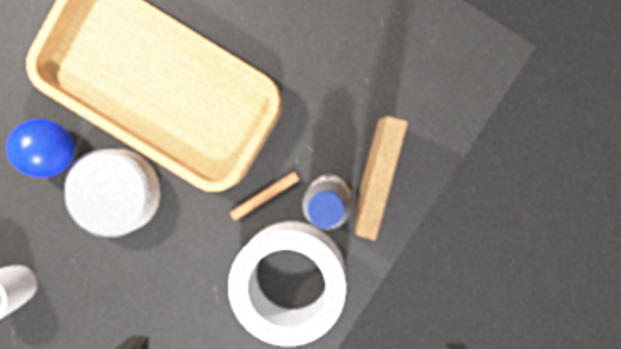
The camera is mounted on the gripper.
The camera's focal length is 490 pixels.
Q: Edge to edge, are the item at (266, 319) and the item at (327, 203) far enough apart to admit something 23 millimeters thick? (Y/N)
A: N
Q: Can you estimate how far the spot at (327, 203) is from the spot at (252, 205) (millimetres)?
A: 120 millimeters
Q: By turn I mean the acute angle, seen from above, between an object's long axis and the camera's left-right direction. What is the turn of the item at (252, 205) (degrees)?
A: 33 deg
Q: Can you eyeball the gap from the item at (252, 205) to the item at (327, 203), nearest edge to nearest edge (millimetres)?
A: 14 millimeters
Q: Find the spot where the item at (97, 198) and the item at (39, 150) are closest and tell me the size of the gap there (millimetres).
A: 8 millimeters
